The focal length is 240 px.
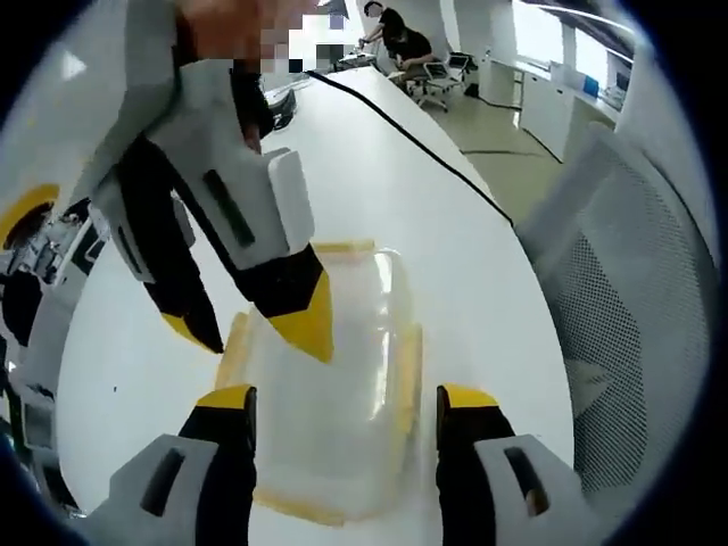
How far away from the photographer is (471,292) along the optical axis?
0.677ft

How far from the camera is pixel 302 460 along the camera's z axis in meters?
0.15

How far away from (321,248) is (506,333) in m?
0.21

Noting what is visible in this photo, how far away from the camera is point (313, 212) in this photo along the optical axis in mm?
313

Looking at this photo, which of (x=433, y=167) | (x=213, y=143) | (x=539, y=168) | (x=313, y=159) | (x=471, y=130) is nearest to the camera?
(x=213, y=143)

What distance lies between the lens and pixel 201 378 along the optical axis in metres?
0.21

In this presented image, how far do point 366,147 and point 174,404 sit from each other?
1.612 ft

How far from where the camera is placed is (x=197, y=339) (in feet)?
0.36

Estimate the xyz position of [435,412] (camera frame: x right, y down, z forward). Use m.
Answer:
(0.059, 0.105, 0.158)

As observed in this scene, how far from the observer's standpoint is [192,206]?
58 millimetres

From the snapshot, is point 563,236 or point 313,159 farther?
point 313,159

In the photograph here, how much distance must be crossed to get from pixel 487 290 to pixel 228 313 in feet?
0.91

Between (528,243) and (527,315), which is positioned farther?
(528,243)

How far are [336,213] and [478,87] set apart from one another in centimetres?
366.5

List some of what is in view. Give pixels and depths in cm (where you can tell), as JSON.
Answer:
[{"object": "black cable", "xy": [421, 146]}, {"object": "seated person", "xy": [403, 47]}, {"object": "clear plastic food container", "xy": [330, 411]}, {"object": "white desk", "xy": [455, 262], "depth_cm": 22.8}, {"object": "mesh office chair", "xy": [637, 331]}]

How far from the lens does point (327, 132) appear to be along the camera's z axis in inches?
18.59

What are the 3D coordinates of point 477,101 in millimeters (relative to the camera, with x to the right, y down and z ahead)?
(1598, -2343, 2326)

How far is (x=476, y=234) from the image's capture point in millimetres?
241
